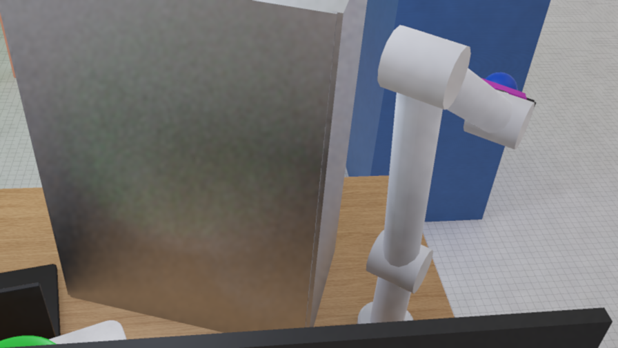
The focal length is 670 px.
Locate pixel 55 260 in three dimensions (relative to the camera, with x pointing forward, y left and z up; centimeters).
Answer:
(123.7, 46.9, -16.0)

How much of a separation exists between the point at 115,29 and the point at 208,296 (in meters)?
0.470

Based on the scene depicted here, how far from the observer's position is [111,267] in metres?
1.097

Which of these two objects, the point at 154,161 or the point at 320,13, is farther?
the point at 154,161

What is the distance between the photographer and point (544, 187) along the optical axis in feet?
8.692

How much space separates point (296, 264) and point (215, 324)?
227 millimetres

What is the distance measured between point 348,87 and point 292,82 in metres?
0.171

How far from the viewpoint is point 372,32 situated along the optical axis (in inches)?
85.11

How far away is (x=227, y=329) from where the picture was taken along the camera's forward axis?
3.699 ft

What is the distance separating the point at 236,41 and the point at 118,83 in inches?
7.20

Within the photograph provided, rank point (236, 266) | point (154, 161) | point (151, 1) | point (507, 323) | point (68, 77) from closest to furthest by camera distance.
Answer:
point (507, 323), point (151, 1), point (68, 77), point (154, 161), point (236, 266)

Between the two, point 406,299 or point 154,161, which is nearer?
point 154,161

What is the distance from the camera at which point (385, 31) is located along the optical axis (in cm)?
200.5

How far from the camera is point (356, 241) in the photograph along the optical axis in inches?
52.36

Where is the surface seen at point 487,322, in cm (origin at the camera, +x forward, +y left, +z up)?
(72.7, -19.4, -16.1)

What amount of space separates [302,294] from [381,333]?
1.107ft

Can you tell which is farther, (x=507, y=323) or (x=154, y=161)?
(x=154, y=161)

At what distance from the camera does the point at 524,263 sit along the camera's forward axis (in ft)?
7.590

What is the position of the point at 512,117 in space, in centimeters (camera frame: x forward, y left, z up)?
(95.7, -29.1, 8.1)

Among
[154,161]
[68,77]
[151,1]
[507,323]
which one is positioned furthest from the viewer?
[154,161]

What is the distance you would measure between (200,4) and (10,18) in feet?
0.851

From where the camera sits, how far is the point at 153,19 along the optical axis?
2.599ft

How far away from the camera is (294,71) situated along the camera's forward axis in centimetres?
79.2
